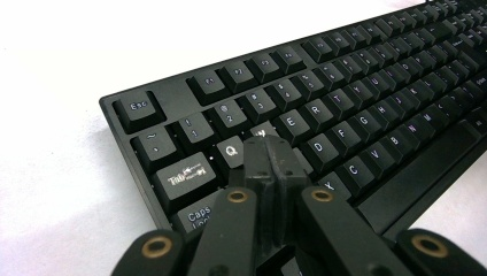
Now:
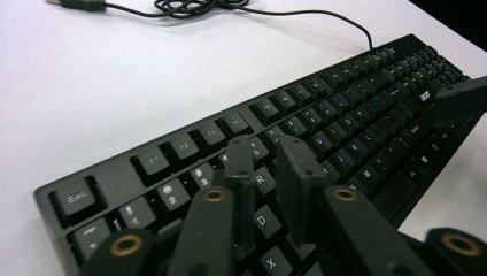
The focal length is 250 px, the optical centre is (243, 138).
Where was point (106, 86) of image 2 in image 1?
[156, 22]
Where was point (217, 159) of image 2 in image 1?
[272, 87]
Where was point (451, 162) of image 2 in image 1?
out of view
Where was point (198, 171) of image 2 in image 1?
[253, 96]
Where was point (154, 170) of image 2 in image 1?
[211, 90]
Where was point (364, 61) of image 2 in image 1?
[423, 11]
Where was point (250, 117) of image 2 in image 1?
[303, 53]
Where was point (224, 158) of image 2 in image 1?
[279, 86]
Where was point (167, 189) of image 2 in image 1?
[224, 107]
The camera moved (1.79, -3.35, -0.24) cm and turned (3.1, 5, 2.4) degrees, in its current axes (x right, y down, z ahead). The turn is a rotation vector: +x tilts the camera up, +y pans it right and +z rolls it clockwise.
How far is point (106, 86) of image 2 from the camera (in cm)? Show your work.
Match in image 1: (156, 22)
Lens distortion: small
Corrected for the turn = (156, 22) rotated by (-3.1, -5, -2.4) degrees = (128, 38)
Parallax in y = 38 - 86 = -48 px
Pixels from centre = 38 - 138 = -100 px
Depth = (focal length * move down - pixels from centre * move ahead) / parallax = (250 * (-3.35) - (-100) * (-0.24)) / (-48) = (-837.5 - 24) / (-48) = -861.5 / (-48) = 17.9 cm
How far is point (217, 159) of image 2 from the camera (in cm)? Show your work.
Match in image 1: (272, 87)
Lens distortion: small
Corrected for the turn = (272, 87) rotated by (-3.1, -5, -2.4) degrees = (248, 101)
Parallax in y = 101 - 159 = -58 px
Pixels from centre = 101 - 138 = -37 px
Depth = (focal length * move down - pixels from centre * move ahead) / parallax = (250 * (-3.35) - (-37) * (-0.24)) / (-58) = (-837.5 - 8.88) / (-58) = -846.38 / (-58) = 14.6 cm
